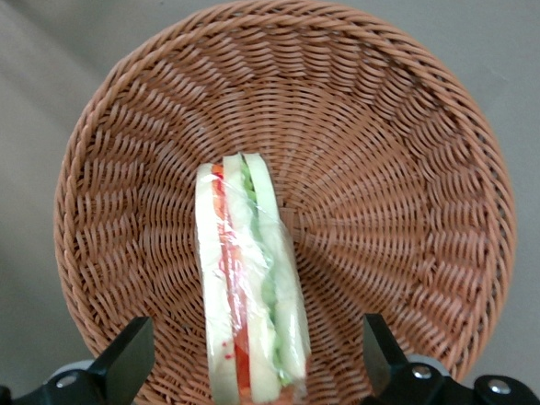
Q1. If the image were mirrored left to right before planning, on which side, right or left, would the basket at pixel [400, 176] appear?
A1. left

Q2. To fix the centring error on the basket at pixel [400, 176], should the camera be rotated left or right?
A2. right

